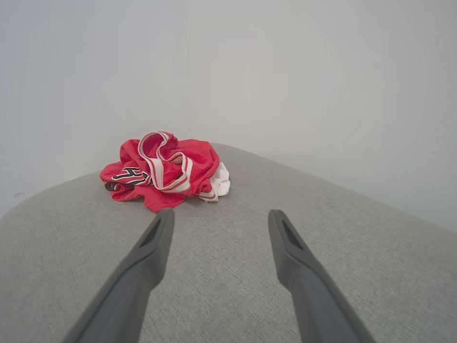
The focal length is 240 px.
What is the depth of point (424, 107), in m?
0.427
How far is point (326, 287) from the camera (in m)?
0.066
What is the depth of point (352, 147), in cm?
54.1
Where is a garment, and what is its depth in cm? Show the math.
Location: (168, 170)
Opposite edges: (103, 180), (219, 160)
Size in pixels = sqrt((219 - 103)^2 + (180 - 160)^2) = 118 px
Real size: about 19.7 cm
Depth = focal length * real size / size in pixels = 240 * 19.7 / 118 = 40.1 cm
